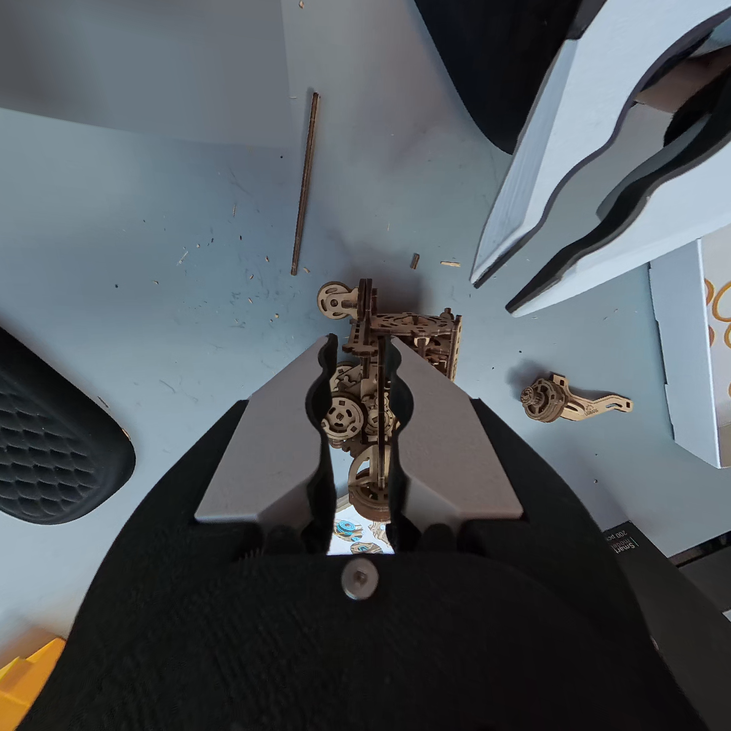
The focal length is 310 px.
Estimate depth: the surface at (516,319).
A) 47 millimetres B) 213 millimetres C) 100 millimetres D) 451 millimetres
B
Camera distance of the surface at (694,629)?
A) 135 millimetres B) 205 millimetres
B
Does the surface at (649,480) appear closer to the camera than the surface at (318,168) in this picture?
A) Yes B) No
B
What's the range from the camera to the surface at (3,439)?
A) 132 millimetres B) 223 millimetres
B
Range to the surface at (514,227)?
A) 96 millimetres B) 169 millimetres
A
